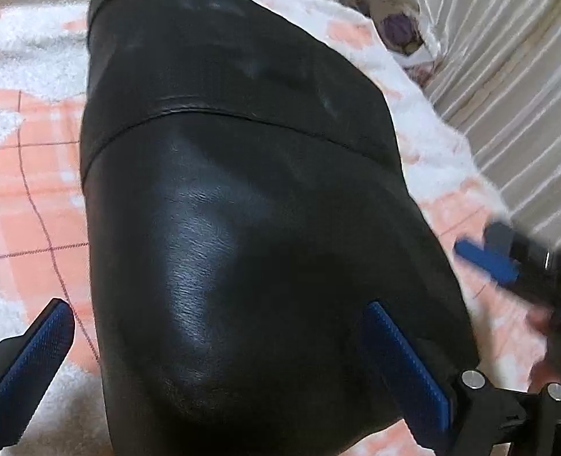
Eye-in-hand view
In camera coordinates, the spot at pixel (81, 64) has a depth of 0.223 meters.
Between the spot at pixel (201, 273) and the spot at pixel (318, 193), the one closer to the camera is the spot at pixel (201, 273).
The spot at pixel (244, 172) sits 0.115 meters from the camera.
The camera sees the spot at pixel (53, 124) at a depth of 0.187 meters.
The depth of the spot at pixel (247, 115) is 0.129 meters.
